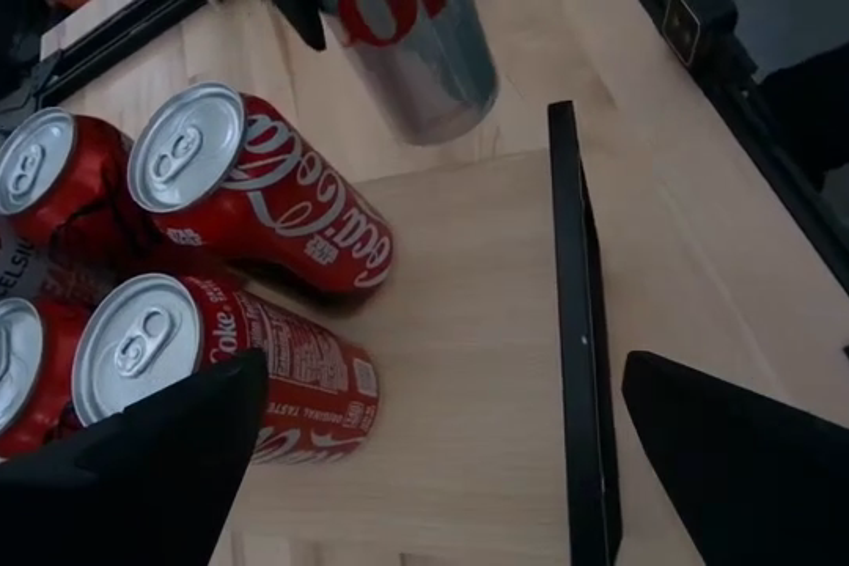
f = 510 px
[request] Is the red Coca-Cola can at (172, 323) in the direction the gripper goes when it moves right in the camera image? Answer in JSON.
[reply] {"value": "no"}
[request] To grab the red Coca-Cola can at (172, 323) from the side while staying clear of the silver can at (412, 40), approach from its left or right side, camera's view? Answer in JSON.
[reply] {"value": "left"}
